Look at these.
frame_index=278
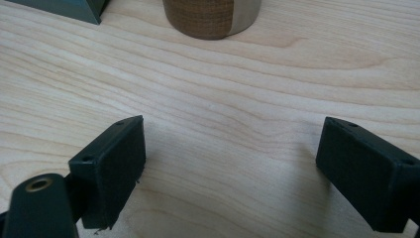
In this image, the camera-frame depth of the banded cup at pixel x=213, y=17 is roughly 122 millimetres.
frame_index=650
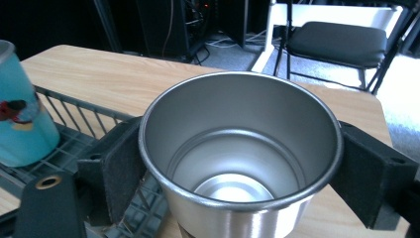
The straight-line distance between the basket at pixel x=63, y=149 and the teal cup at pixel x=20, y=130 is 54 millimetres.
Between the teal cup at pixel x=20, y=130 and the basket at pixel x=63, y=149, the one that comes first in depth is the teal cup.
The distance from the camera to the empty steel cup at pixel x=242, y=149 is 131 millimetres.
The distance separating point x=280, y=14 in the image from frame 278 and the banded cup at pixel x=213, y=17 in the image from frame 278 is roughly 56 millimetres.
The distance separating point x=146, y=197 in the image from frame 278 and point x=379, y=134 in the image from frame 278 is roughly 116 millimetres.
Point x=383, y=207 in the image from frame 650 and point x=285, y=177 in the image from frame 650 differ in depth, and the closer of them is point x=383, y=207 in the image from frame 650.
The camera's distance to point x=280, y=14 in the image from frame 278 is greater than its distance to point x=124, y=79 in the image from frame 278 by 25 millimetres.
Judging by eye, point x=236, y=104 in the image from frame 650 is 118 millimetres from the camera.
